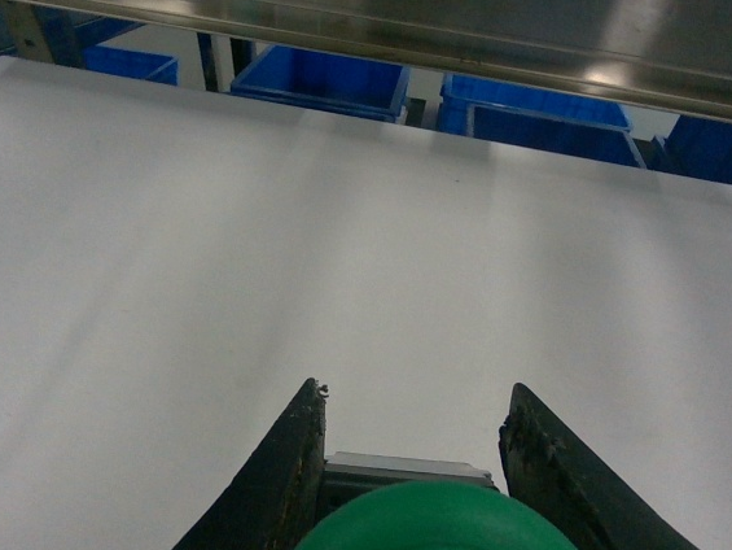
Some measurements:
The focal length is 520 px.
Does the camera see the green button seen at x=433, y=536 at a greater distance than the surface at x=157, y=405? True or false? false
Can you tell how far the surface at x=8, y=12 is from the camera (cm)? approximately 60.2 centimetres
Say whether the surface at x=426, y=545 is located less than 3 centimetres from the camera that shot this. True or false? false
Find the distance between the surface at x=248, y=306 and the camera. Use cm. approximately 35.7 centimetres
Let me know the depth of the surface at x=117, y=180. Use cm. approximately 42.6 centimetres
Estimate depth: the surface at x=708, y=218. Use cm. approximately 46.7 centimetres
